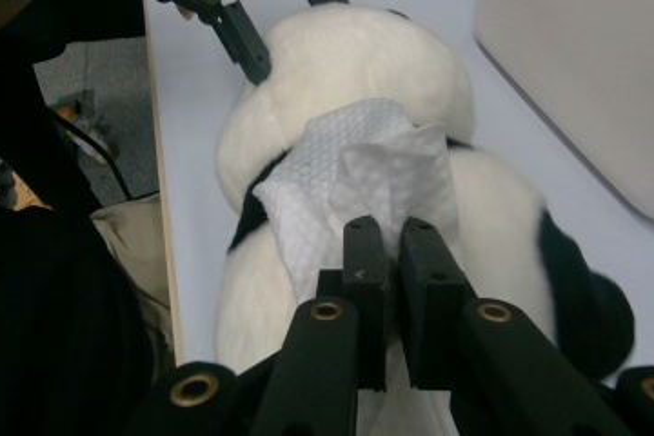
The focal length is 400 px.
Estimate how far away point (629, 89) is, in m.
0.221
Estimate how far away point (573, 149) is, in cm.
29.0
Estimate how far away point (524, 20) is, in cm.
27.9
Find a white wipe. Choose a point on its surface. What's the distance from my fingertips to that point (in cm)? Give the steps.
Where the fingertips would meet: pixel (378, 241), depth ≈ 11.2 cm
White wipe: pixel (367, 164), depth ≈ 11.1 cm
Ahead = object depth − fingertip depth = 11.1 − 11.2 = -0.1 cm
Right of the fingertips ≈ -0.3 cm
Down from the fingertips ≈ -2.2 cm
Total distance = √(ahead² + right² + down²) = √((-0.1)² + (-0.3)² + (-2.2)²) = 2.2 cm
